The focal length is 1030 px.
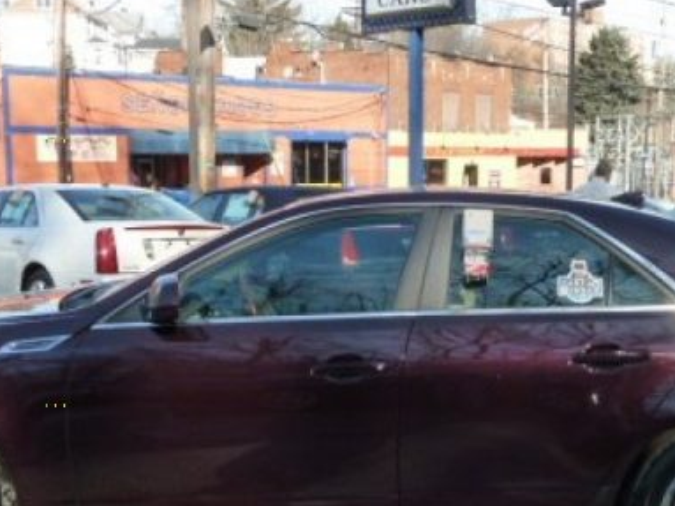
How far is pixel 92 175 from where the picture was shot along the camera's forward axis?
3457 centimetres

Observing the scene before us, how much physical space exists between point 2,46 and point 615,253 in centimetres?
4845

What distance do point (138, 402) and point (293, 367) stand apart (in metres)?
0.61

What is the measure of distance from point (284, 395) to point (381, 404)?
36 cm

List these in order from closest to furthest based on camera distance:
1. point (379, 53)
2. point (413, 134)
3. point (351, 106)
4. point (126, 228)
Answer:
1. point (126, 228)
2. point (413, 134)
3. point (351, 106)
4. point (379, 53)

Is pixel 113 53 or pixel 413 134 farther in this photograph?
pixel 113 53

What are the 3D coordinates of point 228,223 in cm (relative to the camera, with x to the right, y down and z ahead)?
(-145, -39, 1388)

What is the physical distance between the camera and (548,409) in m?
3.64

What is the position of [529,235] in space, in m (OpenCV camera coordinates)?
(0.74, -0.07, 3.90)

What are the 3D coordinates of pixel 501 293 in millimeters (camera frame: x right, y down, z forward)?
(617, 153, 3823)

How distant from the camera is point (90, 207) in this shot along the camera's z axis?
34.3ft

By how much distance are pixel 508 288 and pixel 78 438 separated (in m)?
1.71

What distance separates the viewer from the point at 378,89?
42.0 metres

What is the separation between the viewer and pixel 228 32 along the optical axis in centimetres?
6785

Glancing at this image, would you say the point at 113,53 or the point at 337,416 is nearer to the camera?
the point at 337,416

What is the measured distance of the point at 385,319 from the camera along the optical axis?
3.78 metres

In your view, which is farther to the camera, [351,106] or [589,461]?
[351,106]

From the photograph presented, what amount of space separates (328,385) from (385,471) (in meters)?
0.38

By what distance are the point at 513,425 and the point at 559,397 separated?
194 millimetres

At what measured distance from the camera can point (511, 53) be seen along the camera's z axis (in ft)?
261

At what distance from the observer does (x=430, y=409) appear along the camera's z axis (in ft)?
12.1

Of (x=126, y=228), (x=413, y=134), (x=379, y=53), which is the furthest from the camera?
(x=379, y=53)

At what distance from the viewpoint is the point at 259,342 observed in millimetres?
3811
